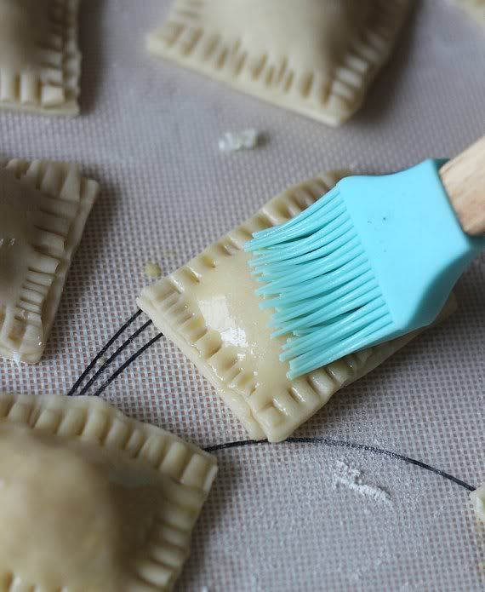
[request] Give an estimate of the distance between the silicone bristle at x=318, y=286 and the crumb of dough at x=238, y=140. [cm] Round it. Don't use digits.
[reply] six centimetres
[request] Measure longest side of the crumb of dough at x=238, y=140. [cm] Round it. Don't use digits.
[reply] one centimetre
[request] Let me know whether the silicone bristle at x=318, y=286 exceeds 2 centimetres in width.
[reply] yes
[request] How wide does the raw dough at x=244, y=333 measure in cm? Round it. Don't use digits.
[reply] five centimetres
[request] Which is closest to the camera between the crumb of dough at x=238, y=140 and the silicone bristle at x=318, y=286?
[reply] the silicone bristle
